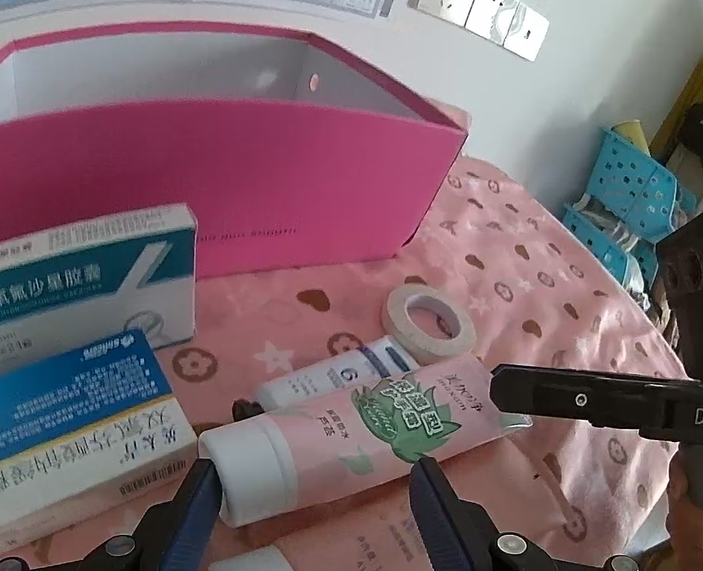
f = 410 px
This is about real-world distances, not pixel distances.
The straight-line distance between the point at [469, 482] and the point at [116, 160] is 21.0 centimetres.
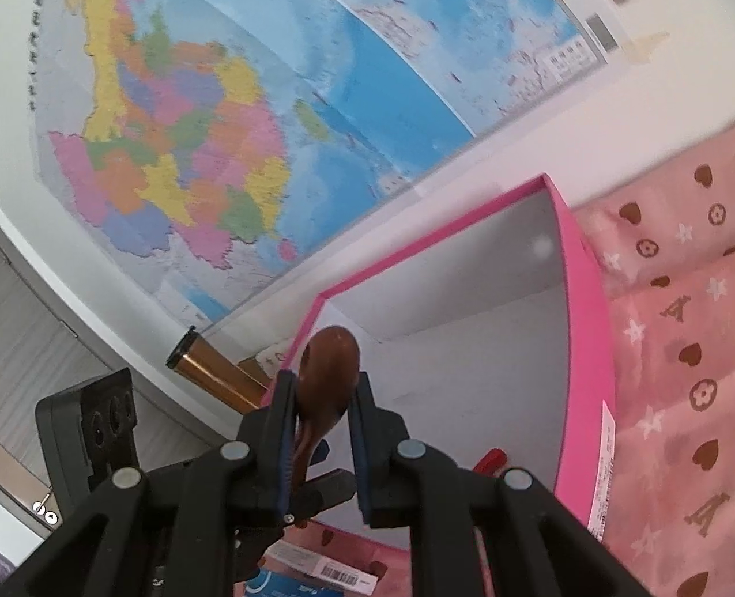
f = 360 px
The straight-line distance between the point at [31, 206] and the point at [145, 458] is 109.3 centimetres.
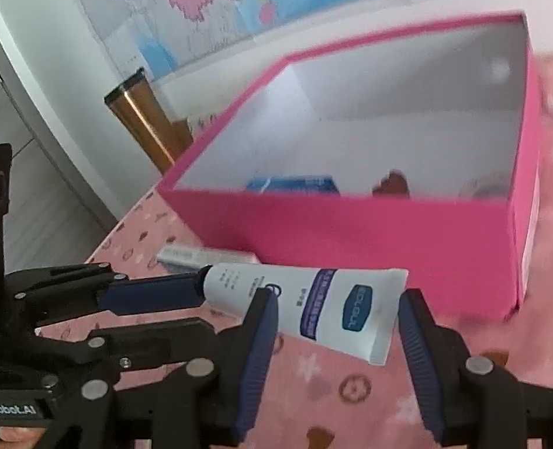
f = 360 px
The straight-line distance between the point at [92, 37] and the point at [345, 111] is 68.2 centimetres.
